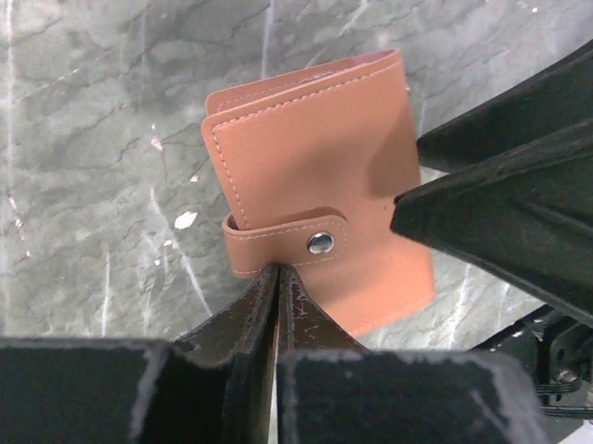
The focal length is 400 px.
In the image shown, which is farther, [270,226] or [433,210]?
[270,226]

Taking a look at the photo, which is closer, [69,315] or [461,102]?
[69,315]

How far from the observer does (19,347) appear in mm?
34

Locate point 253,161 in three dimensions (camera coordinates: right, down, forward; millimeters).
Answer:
(-14, -20, 132)

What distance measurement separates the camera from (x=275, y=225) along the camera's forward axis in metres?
0.14

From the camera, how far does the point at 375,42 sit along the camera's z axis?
0.16 metres

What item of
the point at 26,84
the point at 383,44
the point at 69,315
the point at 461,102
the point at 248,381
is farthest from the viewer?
the point at 461,102

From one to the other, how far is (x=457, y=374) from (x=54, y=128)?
0.13m

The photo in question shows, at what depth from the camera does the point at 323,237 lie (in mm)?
144

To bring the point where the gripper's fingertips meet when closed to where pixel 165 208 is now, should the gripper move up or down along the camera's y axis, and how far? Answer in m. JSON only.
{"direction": "up", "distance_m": 0.023}

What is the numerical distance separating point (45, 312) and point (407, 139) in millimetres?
138

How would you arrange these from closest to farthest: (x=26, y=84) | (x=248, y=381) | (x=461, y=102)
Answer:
1. (x=248, y=381)
2. (x=26, y=84)
3. (x=461, y=102)

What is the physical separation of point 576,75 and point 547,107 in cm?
1.4

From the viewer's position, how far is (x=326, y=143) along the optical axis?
0.442 ft

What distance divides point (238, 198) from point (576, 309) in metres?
0.10

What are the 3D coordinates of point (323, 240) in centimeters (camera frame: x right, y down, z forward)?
(1.0, 0.7, 14.4)

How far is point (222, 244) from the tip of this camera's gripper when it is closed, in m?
0.03

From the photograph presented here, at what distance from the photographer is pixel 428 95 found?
0.18 metres

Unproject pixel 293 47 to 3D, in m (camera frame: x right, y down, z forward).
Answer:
(-0.001, -0.064, 0.146)

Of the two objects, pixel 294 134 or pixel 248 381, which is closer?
pixel 248 381

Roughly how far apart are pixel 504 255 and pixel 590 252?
21 millimetres

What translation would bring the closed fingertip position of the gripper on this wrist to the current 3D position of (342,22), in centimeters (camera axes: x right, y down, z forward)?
(2.4, -9.4, 0.3)

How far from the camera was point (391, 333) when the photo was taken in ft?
0.67

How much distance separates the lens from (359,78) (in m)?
0.13

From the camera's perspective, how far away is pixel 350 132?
136 mm

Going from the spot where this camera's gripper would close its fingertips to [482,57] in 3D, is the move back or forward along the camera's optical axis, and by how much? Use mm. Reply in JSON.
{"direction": "forward", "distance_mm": 35}

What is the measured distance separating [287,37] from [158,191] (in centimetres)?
7.2
